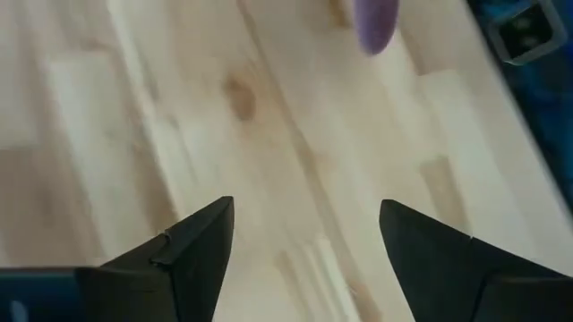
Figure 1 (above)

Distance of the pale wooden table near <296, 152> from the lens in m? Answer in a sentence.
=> From the look of it, the pale wooden table near <296, 152> is 0.208 m from the camera.
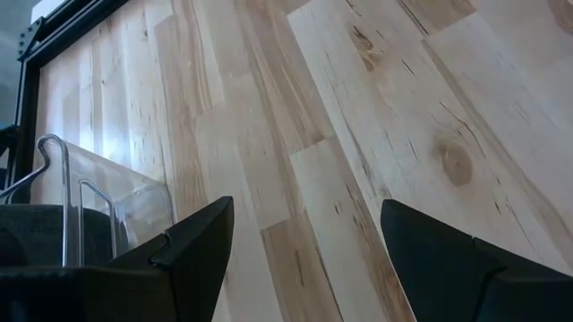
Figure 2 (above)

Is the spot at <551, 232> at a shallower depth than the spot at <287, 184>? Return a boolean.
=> true
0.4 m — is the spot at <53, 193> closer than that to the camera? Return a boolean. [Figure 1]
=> true
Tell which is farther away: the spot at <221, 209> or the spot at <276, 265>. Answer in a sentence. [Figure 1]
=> Looking at the spot at <221, 209> and the spot at <276, 265>, the one further back is the spot at <276, 265>.
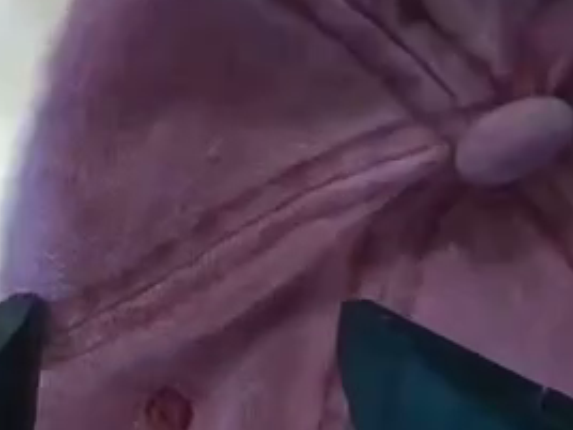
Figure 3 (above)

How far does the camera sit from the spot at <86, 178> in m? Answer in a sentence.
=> From the lens, the spot at <86, 178> is about 0.122 m away.
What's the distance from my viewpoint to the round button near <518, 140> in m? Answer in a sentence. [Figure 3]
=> The round button near <518, 140> appears at a camera distance of 0.132 m.
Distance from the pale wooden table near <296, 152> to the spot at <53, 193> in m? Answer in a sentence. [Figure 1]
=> The distance separating the spot at <53, 193> and the pale wooden table near <296, 152> is roughly 0.149 m.
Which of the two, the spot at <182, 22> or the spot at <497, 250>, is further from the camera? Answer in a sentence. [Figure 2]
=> Depth comparison of the spot at <182, 22> and the spot at <497, 250>: the farther is the spot at <182, 22>.
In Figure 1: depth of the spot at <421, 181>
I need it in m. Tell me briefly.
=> The spot at <421, 181> sits 0.231 m from the camera.
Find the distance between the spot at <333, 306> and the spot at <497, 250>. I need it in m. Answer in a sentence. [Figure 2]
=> The distance of the spot at <333, 306> from the spot at <497, 250> is about 0.156 m.
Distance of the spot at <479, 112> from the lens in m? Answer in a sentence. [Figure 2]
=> The picture puts the spot at <479, 112> at a depth of 0.196 m.
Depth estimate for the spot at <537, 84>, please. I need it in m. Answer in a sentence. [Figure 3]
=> Relative to the camera, the spot at <537, 84> sits at a depth of 0.128 m.
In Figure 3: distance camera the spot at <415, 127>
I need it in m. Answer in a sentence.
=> The estimated depth of the spot at <415, 127> from the camera is 0.130 m.
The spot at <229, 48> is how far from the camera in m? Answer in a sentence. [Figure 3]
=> Measured from the camera, the spot at <229, 48> is 0.122 m away.
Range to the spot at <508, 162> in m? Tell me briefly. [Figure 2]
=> The spot at <508, 162> is at a depth of 0.182 m.
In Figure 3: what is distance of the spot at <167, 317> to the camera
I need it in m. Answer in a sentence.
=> The camera sees the spot at <167, 317> at a depth of 0.129 m.
